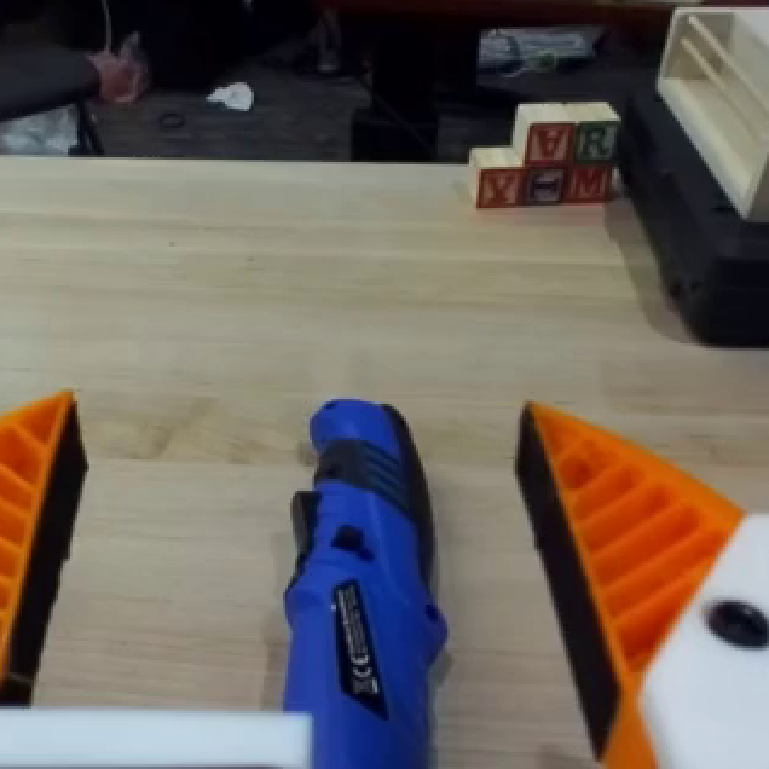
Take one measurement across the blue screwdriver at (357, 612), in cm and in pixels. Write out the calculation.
Actual size ≈ 5.4 cm
Endpoints: (285, 611), (440, 615)
Apparent size = √((440 − 285)² + (615 − 611)²) = 155 px
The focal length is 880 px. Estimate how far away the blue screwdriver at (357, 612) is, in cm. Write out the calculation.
Depth = focal length × actual size ÷ apparent size = 880 × 5.4 ÷ 155 = 30.7 cm
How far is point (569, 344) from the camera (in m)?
0.47
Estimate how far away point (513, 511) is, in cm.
38.0
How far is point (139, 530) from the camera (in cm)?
37.3
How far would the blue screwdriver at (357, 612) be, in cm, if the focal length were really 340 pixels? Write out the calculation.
Depth = focal length × actual size ÷ apparent size = 340 × 5.4 ÷ 155 = 11.8 cm
